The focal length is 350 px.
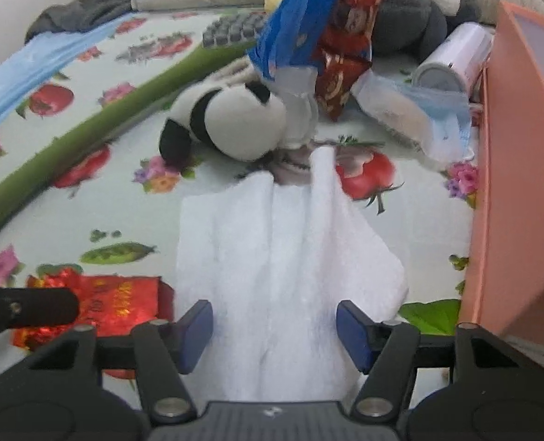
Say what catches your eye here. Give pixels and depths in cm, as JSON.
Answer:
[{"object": "packet", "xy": [106, 299], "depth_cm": 16.9}, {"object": "flat white cloth", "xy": [283, 253], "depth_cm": 19.5}, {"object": "grey plush", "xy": [408, 17], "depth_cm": 31.3}]

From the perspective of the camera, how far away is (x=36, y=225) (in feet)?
0.81

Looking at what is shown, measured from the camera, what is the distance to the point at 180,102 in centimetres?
26.6

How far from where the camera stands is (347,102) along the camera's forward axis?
312mm

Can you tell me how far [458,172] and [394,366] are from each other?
0.23m

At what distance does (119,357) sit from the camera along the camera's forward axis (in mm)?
88

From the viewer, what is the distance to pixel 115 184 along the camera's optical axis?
0.889 ft

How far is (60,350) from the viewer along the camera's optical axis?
77mm

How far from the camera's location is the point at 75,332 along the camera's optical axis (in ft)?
0.28

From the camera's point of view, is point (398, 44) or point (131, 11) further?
point (131, 11)

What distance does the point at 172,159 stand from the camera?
27.4 centimetres

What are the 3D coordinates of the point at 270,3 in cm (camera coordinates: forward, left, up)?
(37.1, 0.3, 27.2)

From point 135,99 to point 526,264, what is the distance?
353mm

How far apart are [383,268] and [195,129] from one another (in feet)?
0.57

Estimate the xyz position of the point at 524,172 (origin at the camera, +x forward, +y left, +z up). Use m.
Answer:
(0.128, -0.117, 0.023)

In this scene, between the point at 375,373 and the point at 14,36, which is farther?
the point at 14,36

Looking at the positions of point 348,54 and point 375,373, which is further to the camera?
point 348,54

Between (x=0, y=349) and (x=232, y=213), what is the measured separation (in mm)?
198
